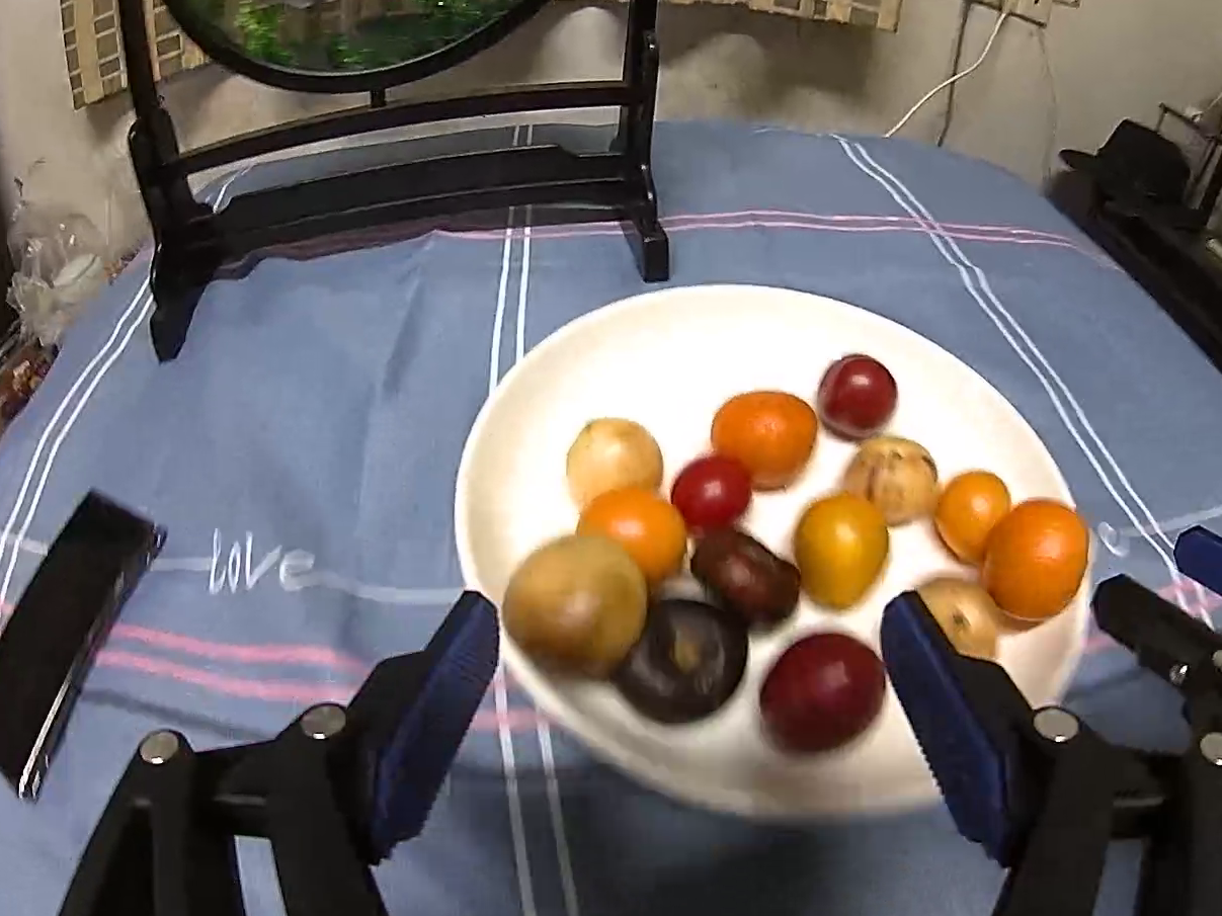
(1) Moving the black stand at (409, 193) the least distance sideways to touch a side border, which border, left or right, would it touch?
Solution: left
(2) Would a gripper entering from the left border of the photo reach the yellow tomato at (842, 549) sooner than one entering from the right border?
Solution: no
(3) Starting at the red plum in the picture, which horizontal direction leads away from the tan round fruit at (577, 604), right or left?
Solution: right
